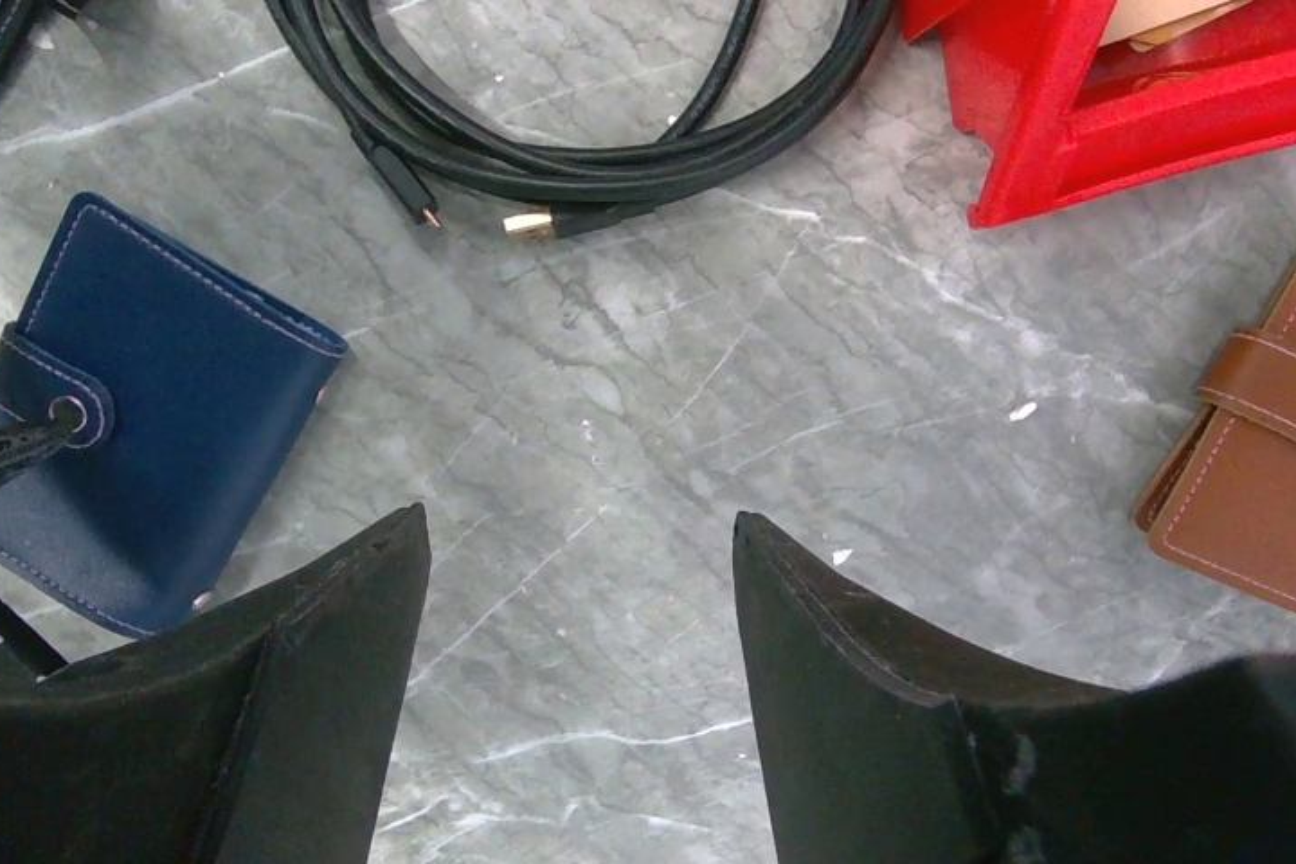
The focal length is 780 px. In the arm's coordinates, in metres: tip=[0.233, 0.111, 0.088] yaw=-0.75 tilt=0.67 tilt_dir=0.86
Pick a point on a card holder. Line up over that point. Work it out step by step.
Card holder: pixel (171, 432)
Going straight down, the gripper lands at: (596, 435)
Error right in the image ~ -0.113 m
Error up in the image ~ 0.004 m
Image right, in the arm's axes = (cos(yaw), sin(yaw)) = (cos(-0.75), sin(-0.75)) = (0.732, -0.682)
Image up, in the arm's axes = (-sin(yaw), cos(yaw)) = (0.682, 0.732)
Move = error right * image right + error up * image up = -0.113 * (0.732, -0.682) + 0.004 * (0.682, 0.732) = (-0.080, 0.080) m
Target = tip + move = (0.233, 0.111) + (-0.080, 0.080) = (0.153, 0.191) m
Distance to move = sqrt((-0.080)**2 + 0.080**2) = 0.113 m
Lined up before the move (within 0.02 m)? 0.113 >= 0.02, so no
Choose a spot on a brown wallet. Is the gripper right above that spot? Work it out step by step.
Brown wallet: pixel (1269, 450)
Going straight down, the gripper lands at: (596, 435)
Error right in the image ~ 0.182 m
Error up in the image ~ 0.000 m
Image right, in the arm's axes = (cos(yaw), sin(yaw)) = (cos(-0.75), sin(-0.75)) = (0.732, -0.682)
Image up, in the arm's axes = (-sin(yaw), cos(yaw)) = (0.682, 0.732)
Move = error right * image right + error up * image up = 0.182 * (0.732, -0.682) + 0.000 * (0.682, 0.732) = (0.133, -0.124) m
Target = tip + move = (0.233, 0.111) + (0.133, -0.124) = (0.366, -0.013) m
Distance to move = sqrt(0.133**2 + (-0.124)**2) = 0.182 m
Lined up (within 0.02 m)? 0.182 >= 0.02, so no
